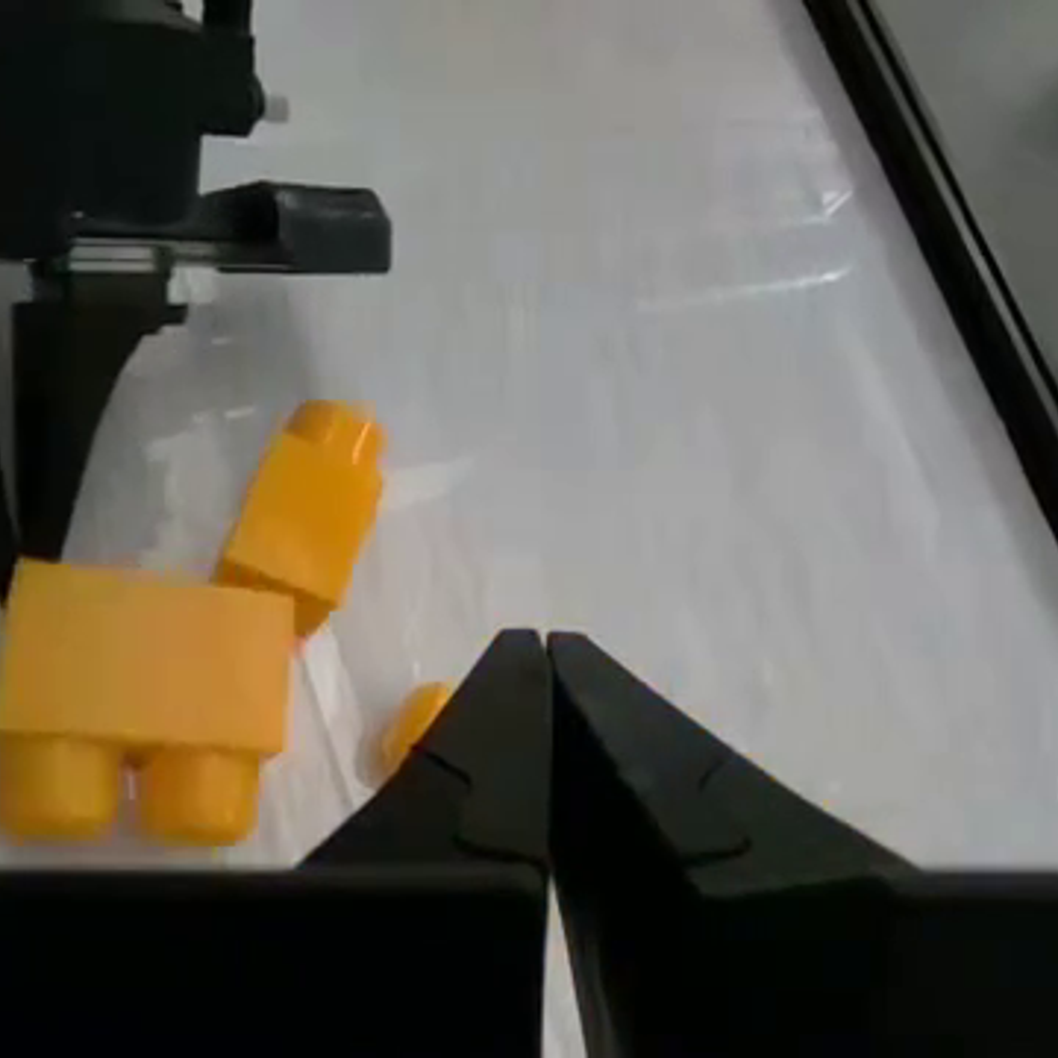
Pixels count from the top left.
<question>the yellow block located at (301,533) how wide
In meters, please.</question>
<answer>Close to 0.031 m.</answer>
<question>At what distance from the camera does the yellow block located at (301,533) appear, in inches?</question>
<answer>Roughly 9.3 in.</answer>
